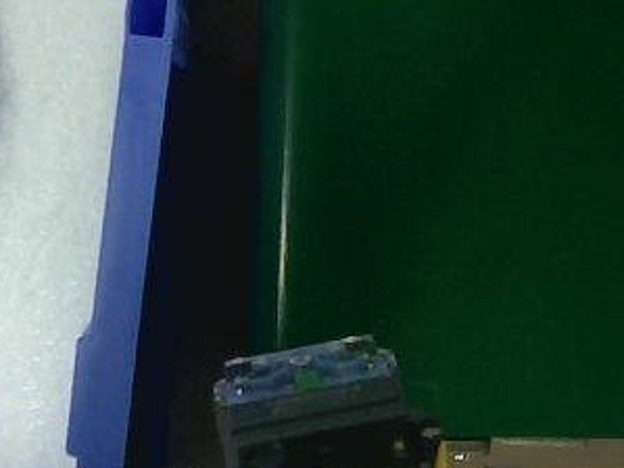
(1) Is the spot at pixel (272, 99) farther from the camera than the spot at pixel (101, 412)? Format: JSON
Solution: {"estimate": true}
(2) Is the spot at pixel (78, 293) farther from the camera than the spot at pixel (151, 40)? Format: JSON
Solution: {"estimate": true}
(3) So how far is the spot at pixel (76, 274) from the spot at pixel (585, 416), in inches? Format: JSON
Solution: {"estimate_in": 7.0}
